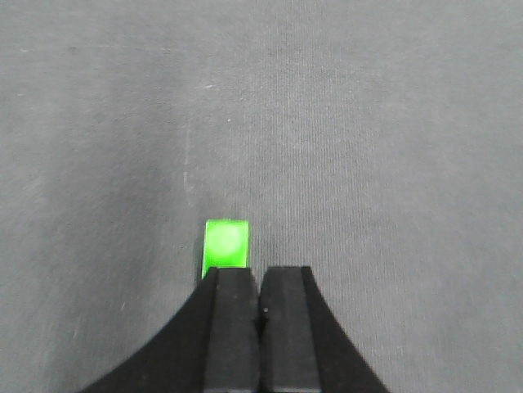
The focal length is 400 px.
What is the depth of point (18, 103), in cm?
36.2
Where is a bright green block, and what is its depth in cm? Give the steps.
Pixel: (225, 243)
Opposite edges: (203, 248), (248, 248)
Size in the image = 248 − 203 = 45 px
Actual size ≈ 3.0 cm
Distance = focal length × actual size / size in the image = 400 × 3.0 / 45 = 26.7 cm
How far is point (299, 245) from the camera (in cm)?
32.5
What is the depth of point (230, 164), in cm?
34.4
